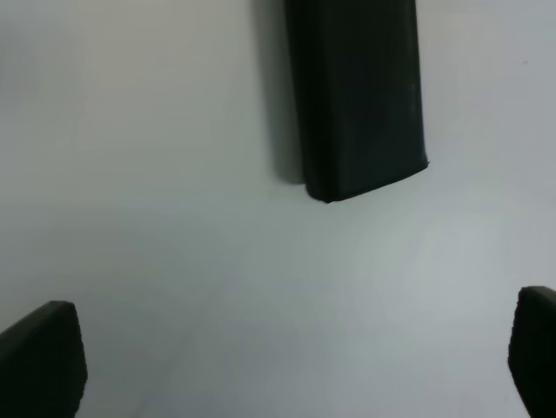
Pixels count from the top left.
The spot at (411, 399) lies at roughly 347 millimeters from the camera.
The spot at (27, 234) appears at a camera distance of 275 millimeters.
Seen from the camera, the spot at (418, 241) lies at a depth of 333 millimeters.
The nearer to the camera, of the spot at (274, 50) and the spot at (532, 238), is the spot at (274, 50).
The actual distance between the spot at (27, 234) and the spot at (411, 399) is close to 252 millimeters.
The z-distance from the camera to the spot at (414, 186) is 328 millimeters.
The spot at (318, 242) sits 317 millimeters from the camera.
